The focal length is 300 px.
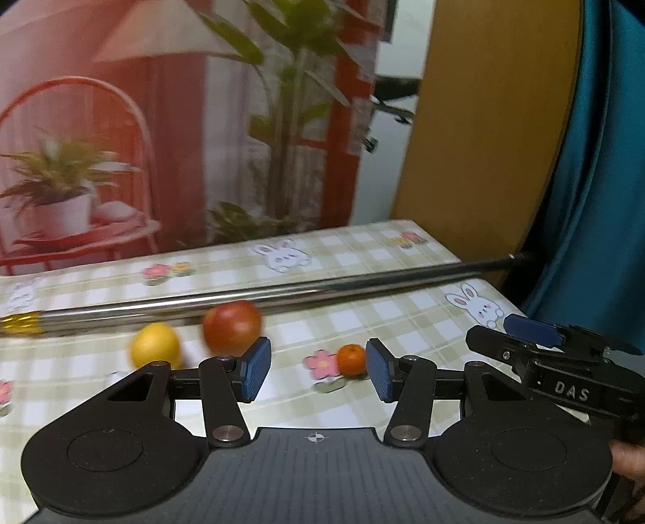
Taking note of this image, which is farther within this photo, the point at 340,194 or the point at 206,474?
the point at 340,194

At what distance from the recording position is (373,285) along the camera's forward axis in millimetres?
412

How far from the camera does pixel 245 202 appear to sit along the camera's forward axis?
2.201 ft

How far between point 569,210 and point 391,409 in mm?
543

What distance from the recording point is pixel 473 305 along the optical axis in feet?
1.403

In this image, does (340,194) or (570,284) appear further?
(340,194)

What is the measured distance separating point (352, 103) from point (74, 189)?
642 millimetres

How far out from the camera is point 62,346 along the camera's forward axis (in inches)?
10.08

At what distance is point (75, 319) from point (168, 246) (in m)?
0.377

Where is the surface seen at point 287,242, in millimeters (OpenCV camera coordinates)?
(-59, -34, 517)

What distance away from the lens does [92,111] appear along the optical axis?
1.256ft

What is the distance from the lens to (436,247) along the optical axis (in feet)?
1.870

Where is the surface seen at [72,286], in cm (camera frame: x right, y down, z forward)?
(-38.1, 3.3, 34.4)

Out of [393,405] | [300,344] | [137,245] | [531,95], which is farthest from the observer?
[137,245]

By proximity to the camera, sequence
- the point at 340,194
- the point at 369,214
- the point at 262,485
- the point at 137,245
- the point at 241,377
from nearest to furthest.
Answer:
the point at 262,485 < the point at 241,377 < the point at 137,245 < the point at 340,194 < the point at 369,214

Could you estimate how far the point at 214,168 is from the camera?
0.590m

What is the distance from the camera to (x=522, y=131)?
0.454m

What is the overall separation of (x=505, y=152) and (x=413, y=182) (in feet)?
0.714

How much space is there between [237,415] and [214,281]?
0.365m

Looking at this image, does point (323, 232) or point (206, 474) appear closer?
point (206, 474)

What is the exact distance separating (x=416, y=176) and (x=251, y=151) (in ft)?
1.178

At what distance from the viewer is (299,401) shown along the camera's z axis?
27.5cm

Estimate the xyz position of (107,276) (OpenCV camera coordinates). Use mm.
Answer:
(-328, 19, 377)
